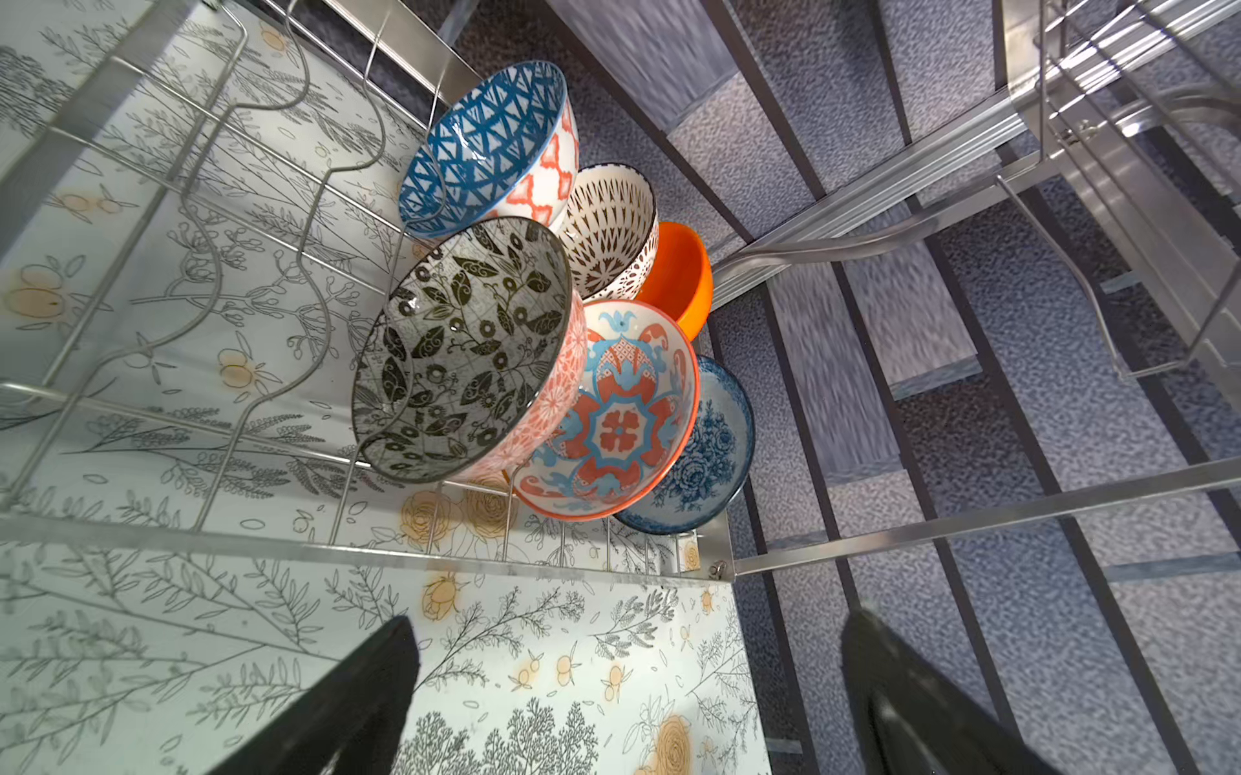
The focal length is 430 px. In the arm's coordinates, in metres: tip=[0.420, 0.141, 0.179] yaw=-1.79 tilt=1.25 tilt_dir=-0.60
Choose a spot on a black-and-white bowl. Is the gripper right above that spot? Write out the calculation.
Black-and-white bowl: pixel (463, 350)
Going straight down, the gripper lands at: (344, 674)
Offset right in the image ≈ -0.010 m, ignoring height (the point only appears right of the landing spot because of the viewpoint)
Offset up in the image ≈ 0.129 m
Image right, in the arm's axes = (cos(yaw), sin(yaw)) = (cos(-1.79), sin(-1.79)) = (-0.217, -0.976)
Image up, in the arm's axes = (-sin(yaw), cos(yaw)) = (0.976, -0.217)
Move = offset right × image right + offset up × image up = -0.010 × (-0.217, -0.976) + 0.129 × (0.976, -0.217) = (0.128, -0.018) m
New position = tip + move = (0.420, 0.141) + (0.128, -0.018) = (0.548, 0.123) m
Distance to move = √(0.128² + (-0.018)²) = 0.129 m
Lined up (within 0.02 m)? 0.129 ≥ 0.02, so no
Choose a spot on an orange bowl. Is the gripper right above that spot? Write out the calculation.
Orange bowl: pixel (678, 281)
Going straight down, the gripper lands at: (344, 674)
Offset right in the image ≈ 0.127 m
Offset up in the image ≈ 0.258 m
Image right, in the arm's axes = (cos(yaw), sin(yaw)) = (cos(-1.79), sin(-1.79)) = (-0.217, -0.976)
Image up, in the arm's axes = (-sin(yaw), cos(yaw)) = (0.976, -0.217)
Move = offset right × image right + offset up × image up = 0.127 × (-0.217, -0.976) + 0.258 × (0.976, -0.217) = (0.224, -0.180) m
New position = tip + move = (0.420, 0.141) + (0.224, -0.180) = (0.644, -0.039) m
Distance to move = √(0.224² + (-0.180)²) = 0.287 m
Lined up (within 0.02 m)? 0.287 ≥ 0.02, so no
